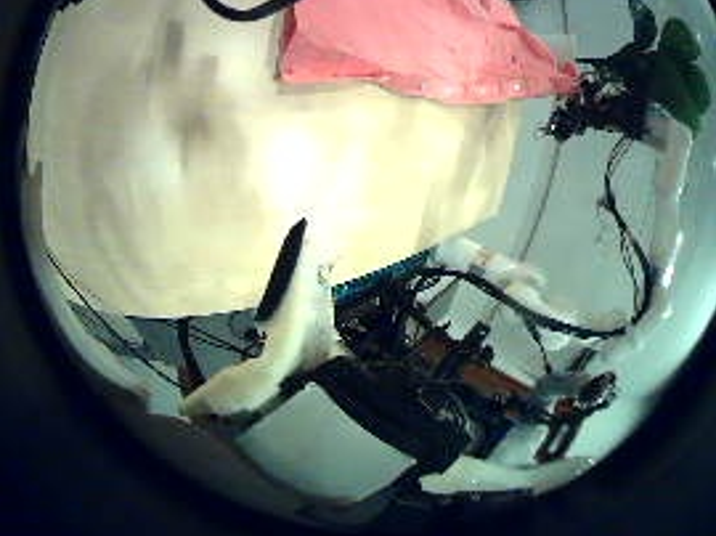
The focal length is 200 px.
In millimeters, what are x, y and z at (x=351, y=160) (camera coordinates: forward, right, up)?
(223, -11, 128)

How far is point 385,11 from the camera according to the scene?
9.2cm

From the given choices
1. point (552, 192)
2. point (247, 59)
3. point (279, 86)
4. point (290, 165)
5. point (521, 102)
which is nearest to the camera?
point (247, 59)

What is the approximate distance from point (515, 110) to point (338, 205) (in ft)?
2.359

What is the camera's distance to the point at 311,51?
0.107m

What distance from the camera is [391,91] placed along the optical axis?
0.182 meters

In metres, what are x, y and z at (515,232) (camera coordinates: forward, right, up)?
(1.037, 0.958, 0.121)

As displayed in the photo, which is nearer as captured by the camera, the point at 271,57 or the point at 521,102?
the point at 271,57

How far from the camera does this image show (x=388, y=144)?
0.772 feet

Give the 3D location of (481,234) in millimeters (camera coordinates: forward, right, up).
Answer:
(1226, 820, 157)

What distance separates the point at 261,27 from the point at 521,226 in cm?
141.2

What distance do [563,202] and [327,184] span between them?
1.261m

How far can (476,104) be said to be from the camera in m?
0.282

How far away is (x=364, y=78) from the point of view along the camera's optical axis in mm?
151

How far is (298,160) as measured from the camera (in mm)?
190

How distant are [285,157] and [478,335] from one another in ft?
1.427

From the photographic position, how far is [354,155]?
0.720ft

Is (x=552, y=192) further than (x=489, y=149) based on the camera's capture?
Yes

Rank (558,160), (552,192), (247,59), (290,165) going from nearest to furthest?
(247,59) < (290,165) < (558,160) < (552,192)

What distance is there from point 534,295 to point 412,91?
0.505 meters

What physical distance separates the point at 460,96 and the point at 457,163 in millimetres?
145

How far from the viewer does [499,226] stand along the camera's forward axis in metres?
1.102

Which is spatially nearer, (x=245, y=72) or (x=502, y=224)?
(x=245, y=72)
